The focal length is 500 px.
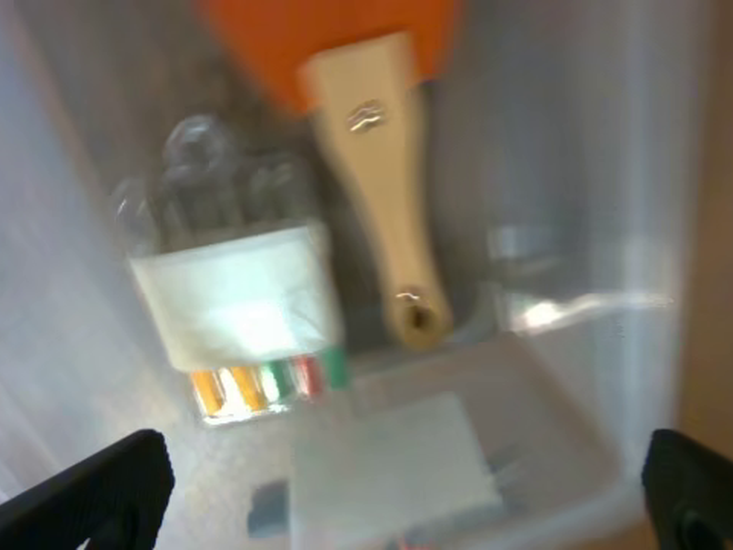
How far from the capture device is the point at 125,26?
17.8 centimetres

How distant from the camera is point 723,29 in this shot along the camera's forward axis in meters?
0.203

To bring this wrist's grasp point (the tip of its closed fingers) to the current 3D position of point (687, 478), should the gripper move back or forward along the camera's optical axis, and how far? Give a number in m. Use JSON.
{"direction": "back", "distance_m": 0.019}

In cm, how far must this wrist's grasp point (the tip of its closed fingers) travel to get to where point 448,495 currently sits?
12.0

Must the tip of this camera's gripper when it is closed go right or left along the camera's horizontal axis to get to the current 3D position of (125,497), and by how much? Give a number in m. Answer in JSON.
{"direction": "left", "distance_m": 0.046}

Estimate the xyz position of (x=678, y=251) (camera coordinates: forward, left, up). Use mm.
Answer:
(248, -164, 12)

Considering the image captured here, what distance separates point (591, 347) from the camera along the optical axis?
267 millimetres

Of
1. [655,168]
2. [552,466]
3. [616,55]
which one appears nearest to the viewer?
[616,55]

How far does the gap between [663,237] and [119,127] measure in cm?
25.2

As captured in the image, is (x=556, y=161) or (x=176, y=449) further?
(x=176, y=449)

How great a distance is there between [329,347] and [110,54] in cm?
13.6

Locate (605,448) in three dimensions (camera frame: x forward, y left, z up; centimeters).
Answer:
(30.3, -15.2, -11.0)

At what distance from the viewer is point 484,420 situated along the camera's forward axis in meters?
0.278

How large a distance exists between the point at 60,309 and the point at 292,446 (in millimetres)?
128

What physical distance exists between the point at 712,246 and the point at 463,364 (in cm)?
14.7

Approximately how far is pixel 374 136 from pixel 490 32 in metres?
0.064

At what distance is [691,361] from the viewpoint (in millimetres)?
282

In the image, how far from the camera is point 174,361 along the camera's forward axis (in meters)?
0.206

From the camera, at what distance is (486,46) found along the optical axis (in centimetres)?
19.4

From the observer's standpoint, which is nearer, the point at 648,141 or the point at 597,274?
the point at 648,141

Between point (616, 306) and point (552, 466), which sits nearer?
point (616, 306)

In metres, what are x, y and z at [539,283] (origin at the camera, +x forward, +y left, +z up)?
(0.245, -0.088, -0.004)

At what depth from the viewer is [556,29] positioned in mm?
195

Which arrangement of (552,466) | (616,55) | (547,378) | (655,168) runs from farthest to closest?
(552,466), (547,378), (655,168), (616,55)

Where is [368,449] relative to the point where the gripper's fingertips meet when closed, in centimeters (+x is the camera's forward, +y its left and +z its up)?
(12.9, 0.5, -4.4)

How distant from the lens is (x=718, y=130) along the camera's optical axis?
0.222 m

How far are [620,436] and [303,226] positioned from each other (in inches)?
9.68
